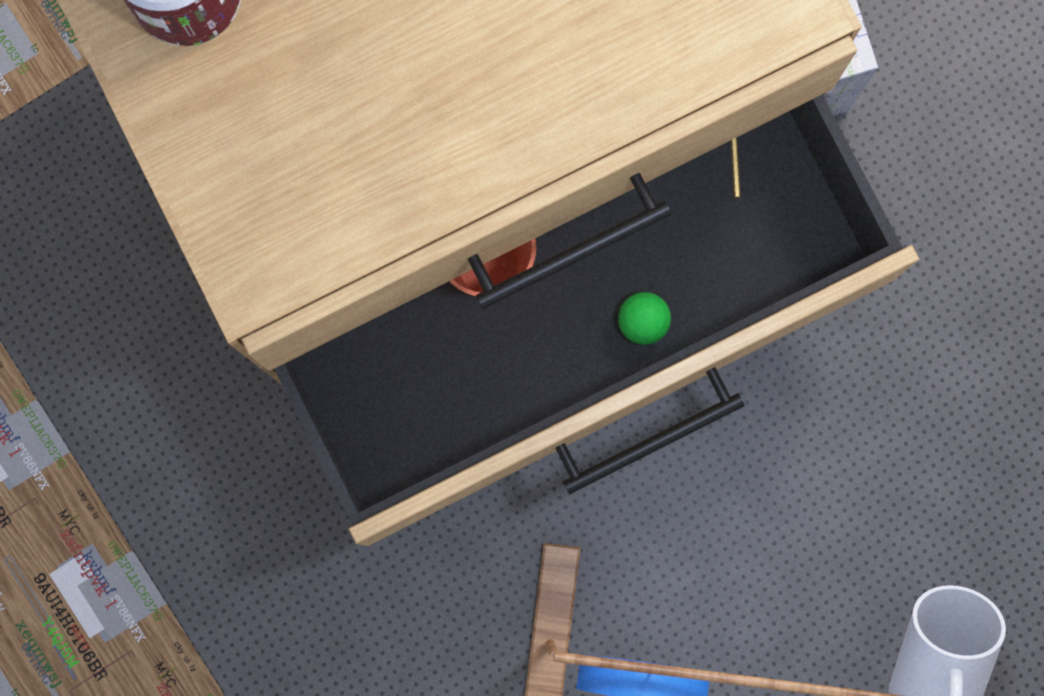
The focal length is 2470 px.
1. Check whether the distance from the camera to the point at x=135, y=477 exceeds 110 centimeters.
yep
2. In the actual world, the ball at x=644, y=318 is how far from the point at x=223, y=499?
41 centimeters
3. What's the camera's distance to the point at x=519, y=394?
188 centimeters
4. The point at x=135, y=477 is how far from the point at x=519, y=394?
35 centimeters
